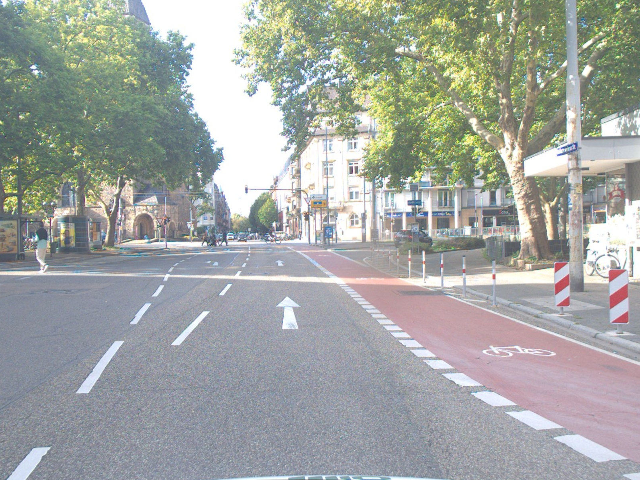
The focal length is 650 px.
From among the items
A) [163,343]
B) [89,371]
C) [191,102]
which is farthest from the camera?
[191,102]

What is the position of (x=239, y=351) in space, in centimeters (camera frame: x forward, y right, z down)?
(816, -102, 134)

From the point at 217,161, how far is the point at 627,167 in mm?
50984

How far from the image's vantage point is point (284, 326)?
10264 millimetres

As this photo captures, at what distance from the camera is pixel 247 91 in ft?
87.1

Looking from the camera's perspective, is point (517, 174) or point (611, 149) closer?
point (611, 149)

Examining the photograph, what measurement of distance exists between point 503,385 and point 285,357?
256 cm

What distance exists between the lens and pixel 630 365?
24.7 feet

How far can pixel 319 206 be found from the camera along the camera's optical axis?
6018 cm

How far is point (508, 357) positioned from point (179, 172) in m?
54.6

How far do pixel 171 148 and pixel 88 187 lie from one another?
38.1 feet

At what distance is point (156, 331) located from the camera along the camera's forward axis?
972 cm

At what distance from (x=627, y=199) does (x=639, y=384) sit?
40.6ft

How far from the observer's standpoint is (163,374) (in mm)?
6732

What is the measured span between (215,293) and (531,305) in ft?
24.0

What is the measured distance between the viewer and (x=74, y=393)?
5901 millimetres

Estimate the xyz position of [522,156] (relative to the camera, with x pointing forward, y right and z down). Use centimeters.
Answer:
(2246, 699, -275)

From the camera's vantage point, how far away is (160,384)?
628cm

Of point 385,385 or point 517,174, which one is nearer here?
point 385,385

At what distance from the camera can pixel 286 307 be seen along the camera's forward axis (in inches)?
502

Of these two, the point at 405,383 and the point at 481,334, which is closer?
the point at 405,383

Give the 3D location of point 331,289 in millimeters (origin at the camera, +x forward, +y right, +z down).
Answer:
(16888, 309, 1223)

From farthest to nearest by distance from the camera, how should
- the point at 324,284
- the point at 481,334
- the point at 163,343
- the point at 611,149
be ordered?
the point at 324,284 → the point at 611,149 → the point at 481,334 → the point at 163,343
